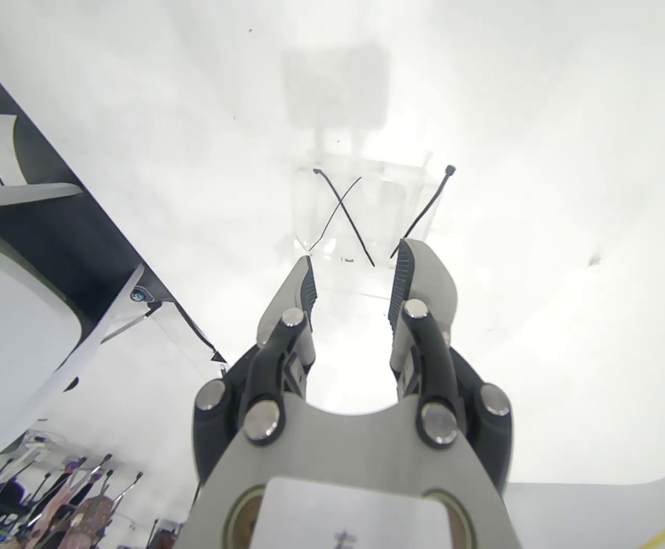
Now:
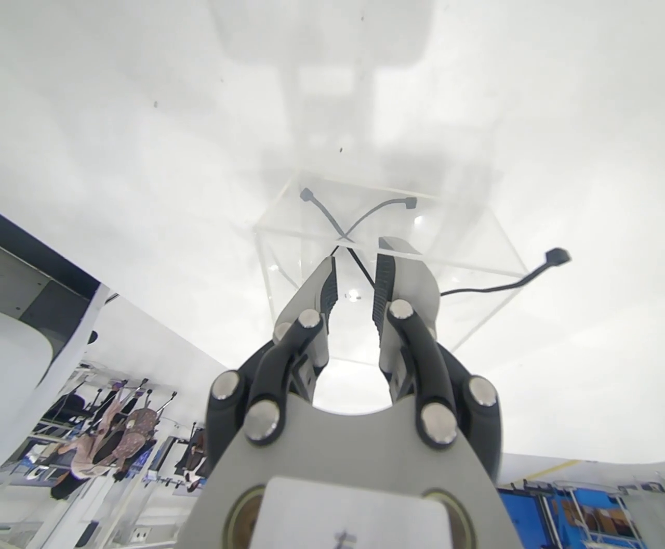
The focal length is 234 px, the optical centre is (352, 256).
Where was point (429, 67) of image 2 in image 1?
[381, 96]
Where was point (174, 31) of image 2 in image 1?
[255, 81]
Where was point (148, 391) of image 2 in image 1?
[108, 472]
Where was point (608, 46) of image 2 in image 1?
[460, 83]
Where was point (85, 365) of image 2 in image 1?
[40, 438]
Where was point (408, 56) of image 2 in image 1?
[370, 91]
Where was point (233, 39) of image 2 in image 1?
[284, 85]
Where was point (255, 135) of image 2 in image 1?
[289, 134]
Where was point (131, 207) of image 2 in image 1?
[197, 188]
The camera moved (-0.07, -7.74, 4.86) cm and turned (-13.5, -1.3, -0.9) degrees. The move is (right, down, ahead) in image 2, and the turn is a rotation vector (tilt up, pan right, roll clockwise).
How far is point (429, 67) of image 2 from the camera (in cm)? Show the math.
In image 1: (381, 96)
Lens distortion: small
With the camera's turn undone = (381, 96) rotated by (13.5, 1.3, 0.9) degrees = (397, -3)
Shift in y = -3 − 67 = -70 px
Pixels from centre = -3 − 256 = -259 px
Depth = (focal length × move down − pixels from centre × move ahead) / shift = (234 × (-7.74) − (-259) × 4.86) / (-70) = (-1811.16 − (-1258.74)) / (-70) = -552.42 / (-70) = 7.9 cm
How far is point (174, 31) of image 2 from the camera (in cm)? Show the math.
In image 1: (255, 81)
Lens distortion: small
With the camera's turn undone = (255, 81) rotated by (13.5, 1.3, 0.9) degrees = (242, -25)
Shift in x = 242 − 174 = 68 px
Pixels from centre = 242 − 352 = -110 px
Depth = (focal length × move right − pixels from centre × move ahead) / shift = (234 × (-0.07) − (-110) × 4.86) / 68 = (-16.38 − (-534.6)) / 68 = 518.22 / 68 = 7.6 cm
